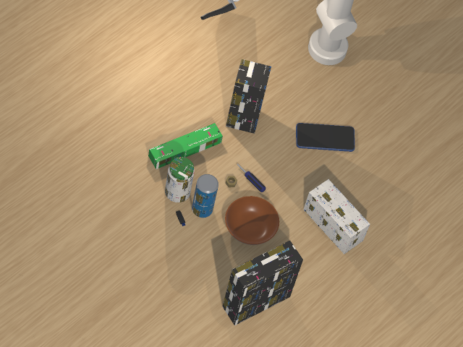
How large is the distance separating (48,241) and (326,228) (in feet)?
2.248

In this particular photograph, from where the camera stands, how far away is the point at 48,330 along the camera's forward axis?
3.598 metres

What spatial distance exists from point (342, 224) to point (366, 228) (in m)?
0.062

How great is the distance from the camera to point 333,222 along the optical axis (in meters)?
3.743

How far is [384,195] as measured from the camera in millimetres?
3886

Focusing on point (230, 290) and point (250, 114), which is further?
point (250, 114)

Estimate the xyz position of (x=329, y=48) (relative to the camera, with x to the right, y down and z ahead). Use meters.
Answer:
(0.258, -0.329, 4.034)

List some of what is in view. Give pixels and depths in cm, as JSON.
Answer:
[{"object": "screwdriver", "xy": [253, 180], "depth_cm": 384.4}, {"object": "box", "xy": [336, 216], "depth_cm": 373.5}]

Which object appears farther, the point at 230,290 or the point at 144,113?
the point at 144,113

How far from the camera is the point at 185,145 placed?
151.57 inches

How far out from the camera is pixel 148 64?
157.50 inches

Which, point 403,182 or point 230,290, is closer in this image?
point 230,290

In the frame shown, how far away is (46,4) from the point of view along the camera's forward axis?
405.7cm

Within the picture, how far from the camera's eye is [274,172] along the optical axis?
388.3cm

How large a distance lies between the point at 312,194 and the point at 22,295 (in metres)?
0.744

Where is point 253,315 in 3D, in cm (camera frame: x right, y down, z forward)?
(5.3, 34.1, 367.4)

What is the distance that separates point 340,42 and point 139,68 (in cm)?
53.3

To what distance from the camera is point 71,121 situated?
3888 millimetres
